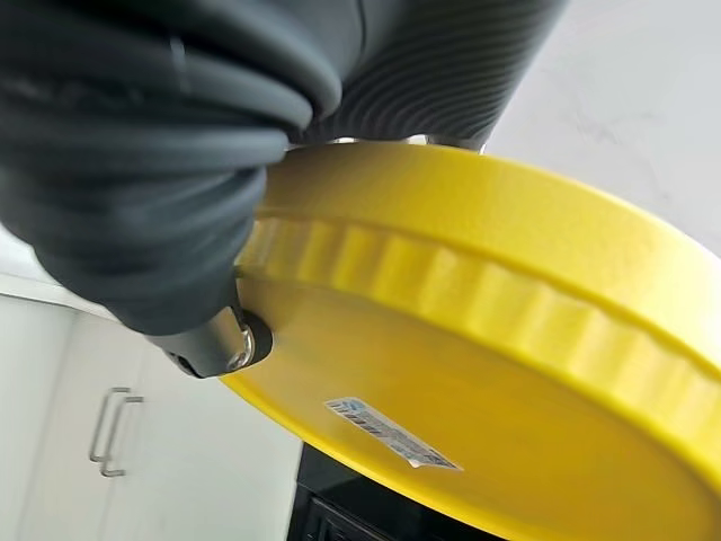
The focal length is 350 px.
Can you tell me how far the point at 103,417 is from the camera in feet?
2.03

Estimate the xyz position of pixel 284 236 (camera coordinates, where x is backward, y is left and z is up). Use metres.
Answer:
(-0.079, 0.013, 0.011)

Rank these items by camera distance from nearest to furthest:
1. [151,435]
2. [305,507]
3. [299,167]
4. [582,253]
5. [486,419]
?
[582,253]
[299,167]
[486,419]
[305,507]
[151,435]

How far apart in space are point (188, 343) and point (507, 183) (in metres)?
0.07

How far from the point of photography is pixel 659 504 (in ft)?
0.31

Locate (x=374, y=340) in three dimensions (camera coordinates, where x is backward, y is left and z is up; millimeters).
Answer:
(-89, -8, -13)

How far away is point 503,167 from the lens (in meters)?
0.07

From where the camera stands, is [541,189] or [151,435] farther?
[151,435]

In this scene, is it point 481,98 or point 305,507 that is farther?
point 305,507

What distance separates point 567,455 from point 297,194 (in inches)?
4.10

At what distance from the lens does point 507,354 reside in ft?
0.20

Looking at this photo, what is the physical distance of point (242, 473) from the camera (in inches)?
16.95

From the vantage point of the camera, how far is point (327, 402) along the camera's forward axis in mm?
153

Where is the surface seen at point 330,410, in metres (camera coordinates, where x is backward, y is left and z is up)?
(-0.162, 0.006, -0.056)

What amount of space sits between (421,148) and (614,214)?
38 mm

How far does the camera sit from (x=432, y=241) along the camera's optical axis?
6.5 cm

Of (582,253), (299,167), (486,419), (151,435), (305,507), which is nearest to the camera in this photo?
(582,253)

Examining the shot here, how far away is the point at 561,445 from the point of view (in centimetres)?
9.9

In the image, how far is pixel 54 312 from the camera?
2.792ft

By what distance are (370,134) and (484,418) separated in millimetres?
86

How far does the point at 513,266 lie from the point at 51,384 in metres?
1.02

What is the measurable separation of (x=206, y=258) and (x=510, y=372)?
0.06 meters

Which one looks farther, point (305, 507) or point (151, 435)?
point (151, 435)
